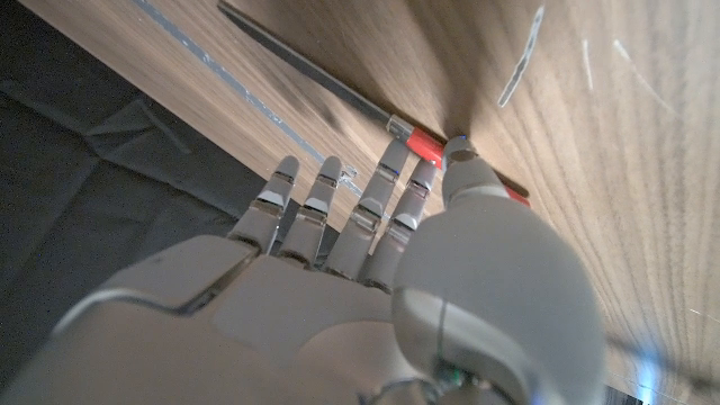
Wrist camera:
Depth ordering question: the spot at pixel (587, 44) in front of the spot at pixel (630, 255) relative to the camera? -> yes
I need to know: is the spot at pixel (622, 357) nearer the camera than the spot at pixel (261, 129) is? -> no
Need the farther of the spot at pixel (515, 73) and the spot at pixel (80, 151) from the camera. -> spot at pixel (80, 151)
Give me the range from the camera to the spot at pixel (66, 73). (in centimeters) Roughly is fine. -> 34
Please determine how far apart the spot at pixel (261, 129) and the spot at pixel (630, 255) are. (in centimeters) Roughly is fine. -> 32
